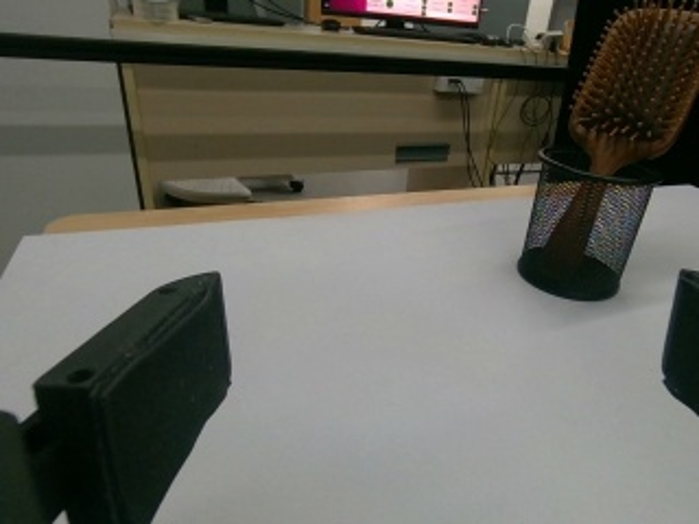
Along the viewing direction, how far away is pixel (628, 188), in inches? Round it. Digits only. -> 12
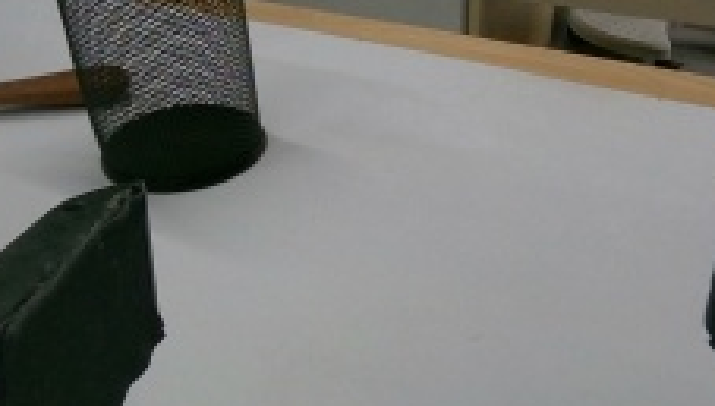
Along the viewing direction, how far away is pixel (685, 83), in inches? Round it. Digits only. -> 17
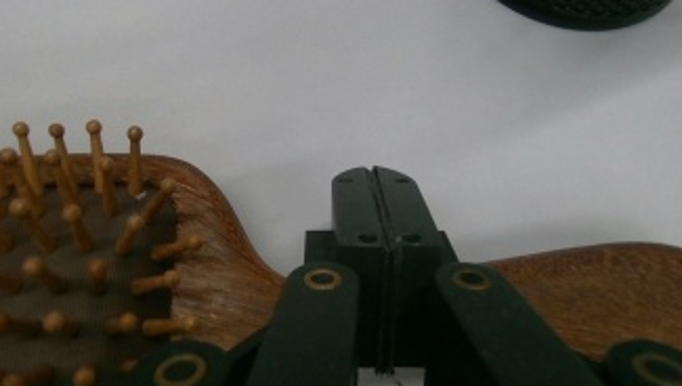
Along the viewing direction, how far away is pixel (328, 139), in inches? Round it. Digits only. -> 5
